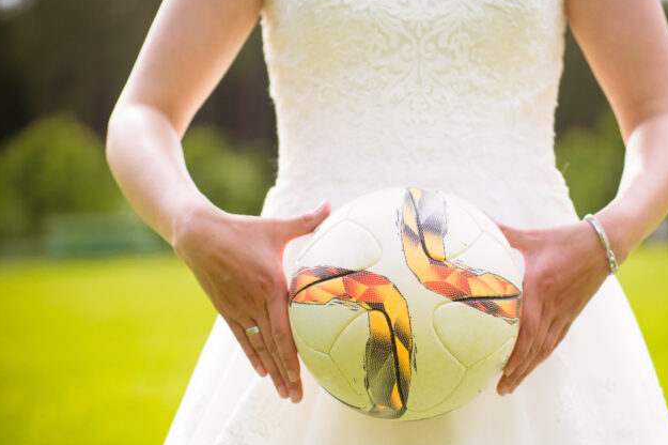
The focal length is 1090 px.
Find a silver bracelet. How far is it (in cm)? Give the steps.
Position in the image: (604, 242)
Edges: (589, 213), (617, 270)
Size in the image = √((617 - 589)² + (270 - 213)²) = 64 px
Actual size ≈ 6.1 cm
Distance = focal length × actual size / size in the image = 1090 × 6.1 / 64 = 103.9 cm
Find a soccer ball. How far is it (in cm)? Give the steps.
Position in the image: (404, 303)
Edges: (319, 380), (494, 224)
Size in the image = √((494 - 319)² + (380 - 224)²) = 234 px
Actual size ≈ 21.4 cm
Distance = focal length × actual size / size in the image = 1090 × 21.4 / 234 = 99.7 cm
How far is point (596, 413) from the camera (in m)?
1.169
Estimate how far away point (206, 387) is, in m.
1.215
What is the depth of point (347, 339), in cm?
98.8
